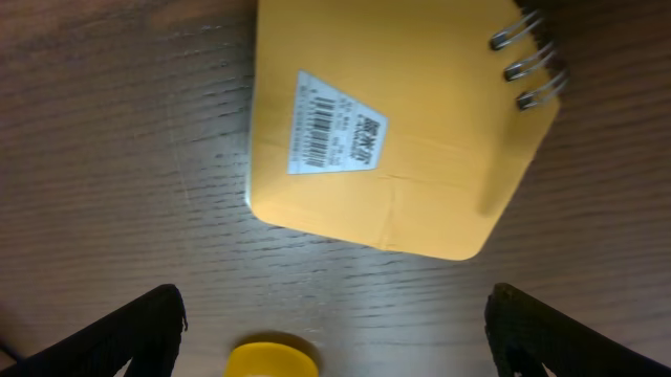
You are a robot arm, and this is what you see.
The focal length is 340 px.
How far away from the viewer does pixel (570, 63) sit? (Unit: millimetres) 95 mm.
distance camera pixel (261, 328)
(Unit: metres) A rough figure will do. 0.18 m.
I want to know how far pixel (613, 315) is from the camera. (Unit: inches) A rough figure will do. 6 in.
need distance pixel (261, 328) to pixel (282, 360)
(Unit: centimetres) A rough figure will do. 2 cm.
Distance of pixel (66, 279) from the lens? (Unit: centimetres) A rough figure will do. 17 cm.
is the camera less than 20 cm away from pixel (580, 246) Yes.
